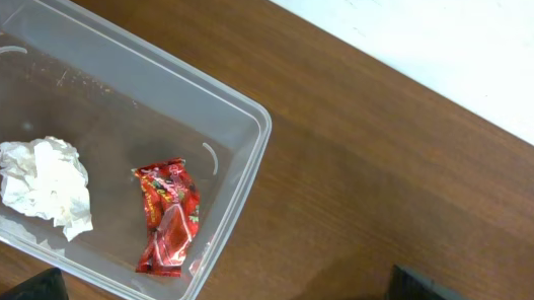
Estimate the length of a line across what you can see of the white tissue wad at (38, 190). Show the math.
Real size ~ 8.1 cm
Edges: (1, 194), (86, 186)
Size in pixels = sqrt((86 - 1)**2 + (194 - 186)**2) = 85 px
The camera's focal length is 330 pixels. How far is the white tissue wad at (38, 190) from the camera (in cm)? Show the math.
Distance = focal length * real size / size in pixels = 330 * 8.1 / 85 = 31.4 cm
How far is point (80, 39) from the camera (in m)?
0.313
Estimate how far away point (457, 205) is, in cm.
42.7
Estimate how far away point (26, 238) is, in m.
0.301
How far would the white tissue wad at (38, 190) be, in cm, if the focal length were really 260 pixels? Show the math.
Distance = focal length * real size / size in pixels = 260 * 8.1 / 85 = 24.8 cm
